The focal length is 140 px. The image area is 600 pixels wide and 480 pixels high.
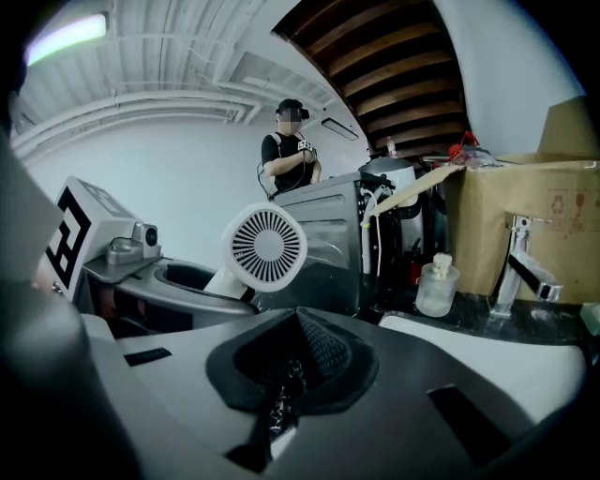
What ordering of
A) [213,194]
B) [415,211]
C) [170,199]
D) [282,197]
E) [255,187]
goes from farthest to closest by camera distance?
[255,187] → [213,194] → [170,199] → [415,211] → [282,197]

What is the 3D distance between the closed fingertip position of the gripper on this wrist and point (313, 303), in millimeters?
203

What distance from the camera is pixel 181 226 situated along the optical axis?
1.40 meters

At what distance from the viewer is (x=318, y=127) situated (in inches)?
94.31

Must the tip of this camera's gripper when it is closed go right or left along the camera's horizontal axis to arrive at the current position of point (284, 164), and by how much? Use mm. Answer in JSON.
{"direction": "left", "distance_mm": 98}

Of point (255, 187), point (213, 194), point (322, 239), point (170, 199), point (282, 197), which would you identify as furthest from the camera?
point (255, 187)

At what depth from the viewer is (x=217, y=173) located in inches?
63.56

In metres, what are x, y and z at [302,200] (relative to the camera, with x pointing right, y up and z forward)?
(0.012, 0.173, 0.641)

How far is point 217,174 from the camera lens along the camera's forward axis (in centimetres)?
162.6

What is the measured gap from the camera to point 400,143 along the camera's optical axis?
145.7 cm

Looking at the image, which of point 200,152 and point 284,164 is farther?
point 200,152

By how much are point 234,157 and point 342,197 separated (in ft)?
6.27

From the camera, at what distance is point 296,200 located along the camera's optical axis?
2.200ft

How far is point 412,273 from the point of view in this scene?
655 millimetres

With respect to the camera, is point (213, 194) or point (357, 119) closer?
point (357, 119)

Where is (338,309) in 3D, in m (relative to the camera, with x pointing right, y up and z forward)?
(0.075, -0.138, 0.249)

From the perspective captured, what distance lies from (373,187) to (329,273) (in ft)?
1.24

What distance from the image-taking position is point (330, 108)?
6.337 feet

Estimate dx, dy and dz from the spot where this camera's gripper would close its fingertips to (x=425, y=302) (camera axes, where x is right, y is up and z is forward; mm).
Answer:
(220, -57, 75)

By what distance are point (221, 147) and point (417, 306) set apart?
2334 millimetres

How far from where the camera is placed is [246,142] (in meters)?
1.81

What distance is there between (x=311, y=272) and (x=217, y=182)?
183.1 cm

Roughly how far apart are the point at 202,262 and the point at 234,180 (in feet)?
3.81

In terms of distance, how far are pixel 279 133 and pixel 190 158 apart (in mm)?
1298

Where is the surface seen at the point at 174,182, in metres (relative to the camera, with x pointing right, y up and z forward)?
(-1.478, 0.656, 1.296)

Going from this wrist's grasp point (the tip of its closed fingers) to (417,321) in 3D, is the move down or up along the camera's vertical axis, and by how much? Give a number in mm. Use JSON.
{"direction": "down", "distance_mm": 88}
